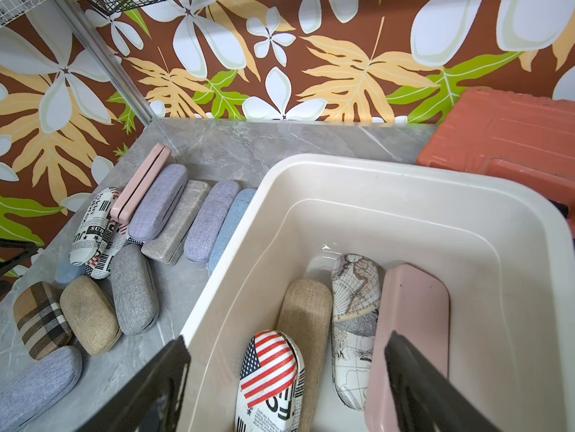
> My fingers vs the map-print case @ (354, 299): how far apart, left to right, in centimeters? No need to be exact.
9 centimeters right.
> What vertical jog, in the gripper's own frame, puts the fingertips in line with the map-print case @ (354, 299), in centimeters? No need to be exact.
It's 13 centimeters down in the gripper's frame.
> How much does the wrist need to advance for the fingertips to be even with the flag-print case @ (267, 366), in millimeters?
The flag-print case @ (267, 366) is 79 millimeters ahead.
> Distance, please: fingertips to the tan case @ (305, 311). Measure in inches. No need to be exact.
8 inches in a straight line.
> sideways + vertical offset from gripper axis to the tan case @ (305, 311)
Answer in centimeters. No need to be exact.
Go 3 centimeters right and 14 centimeters down.
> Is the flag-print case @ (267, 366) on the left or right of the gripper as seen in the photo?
I'm going with left.
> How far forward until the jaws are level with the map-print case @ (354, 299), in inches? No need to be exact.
Around 6 inches forward.
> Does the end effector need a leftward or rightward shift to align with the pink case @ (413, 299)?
Should be right.
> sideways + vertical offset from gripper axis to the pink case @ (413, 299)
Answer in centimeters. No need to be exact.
Go 15 centimeters right and 11 centimeters down.
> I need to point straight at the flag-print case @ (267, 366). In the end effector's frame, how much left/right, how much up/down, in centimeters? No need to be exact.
You'd move 1 centimeter left and 13 centimeters down.
